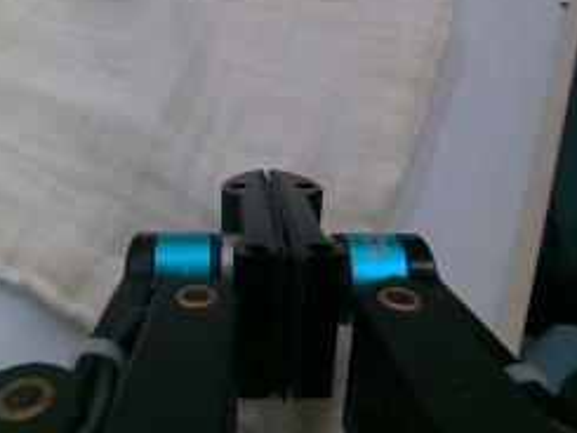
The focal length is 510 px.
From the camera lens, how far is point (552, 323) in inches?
12.45

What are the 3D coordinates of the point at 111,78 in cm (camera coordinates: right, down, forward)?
(-5.1, -4.0, 14.0)

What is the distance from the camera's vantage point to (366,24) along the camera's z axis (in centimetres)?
15.9

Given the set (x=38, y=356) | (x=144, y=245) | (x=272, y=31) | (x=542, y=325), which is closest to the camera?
(x=144, y=245)

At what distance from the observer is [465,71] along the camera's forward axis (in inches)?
6.12

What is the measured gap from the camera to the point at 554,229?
306 mm

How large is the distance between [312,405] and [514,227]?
0.237 ft

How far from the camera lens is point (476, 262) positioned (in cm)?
12.9

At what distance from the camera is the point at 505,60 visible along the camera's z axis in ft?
0.523

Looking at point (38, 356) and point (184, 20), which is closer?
point (38, 356)

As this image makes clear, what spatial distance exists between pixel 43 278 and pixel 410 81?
113 mm

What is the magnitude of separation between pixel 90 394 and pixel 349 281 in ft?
0.136

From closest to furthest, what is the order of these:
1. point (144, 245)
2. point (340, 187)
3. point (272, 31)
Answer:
point (144, 245) < point (340, 187) < point (272, 31)

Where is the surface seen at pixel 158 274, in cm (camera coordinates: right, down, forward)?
(-2.1, 0.9, 8.1)

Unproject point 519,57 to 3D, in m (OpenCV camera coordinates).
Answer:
(0.068, -0.048, 0.160)

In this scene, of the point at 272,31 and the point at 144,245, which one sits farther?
the point at 272,31

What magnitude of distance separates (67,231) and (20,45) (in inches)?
2.58

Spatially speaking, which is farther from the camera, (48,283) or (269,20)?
(269,20)

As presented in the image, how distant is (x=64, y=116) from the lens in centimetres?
13.3

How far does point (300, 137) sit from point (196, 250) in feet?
0.211

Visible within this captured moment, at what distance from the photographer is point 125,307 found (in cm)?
7.6

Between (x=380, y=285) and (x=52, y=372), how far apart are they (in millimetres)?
45

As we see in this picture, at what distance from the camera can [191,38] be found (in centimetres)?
14.9
